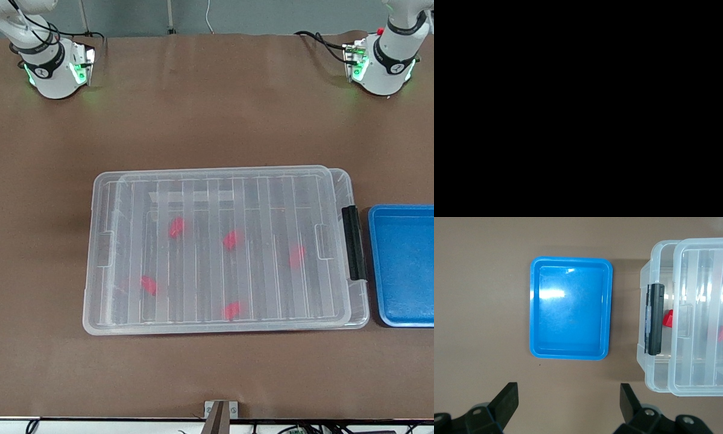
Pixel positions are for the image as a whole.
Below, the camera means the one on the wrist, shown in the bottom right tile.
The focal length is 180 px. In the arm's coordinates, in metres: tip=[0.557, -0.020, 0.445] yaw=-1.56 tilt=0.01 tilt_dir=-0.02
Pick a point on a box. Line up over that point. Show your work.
Box: pixel (655, 382)
Going straight down, the gripper lands at: (577, 335)
Gap right in the picture ≈ 0.217 m
Gap up in the picture ≈ -0.117 m
Picture right, in the arm's axes = (cos(yaw), sin(yaw)) = (cos(-1.56), sin(-1.56)) = (0.011, -1.000)
Picture up, in the arm's axes = (-sin(yaw), cos(yaw)) = (1.000, 0.011)
Move = gap right · picture right + gap up · picture up = 0.217 · (0.011, -1.000) + (-0.117) · (1.000, 0.011) = (-0.115, -0.218) m
Goal = tip + move = (0.557, -0.020) + (-0.115, -0.218) = (0.442, -0.238) m
Length of the move = √((-0.115)² + (-0.218)²) = 0.246 m
Lined up already (within 0.02 m)? 0.246 ≥ 0.02, so no
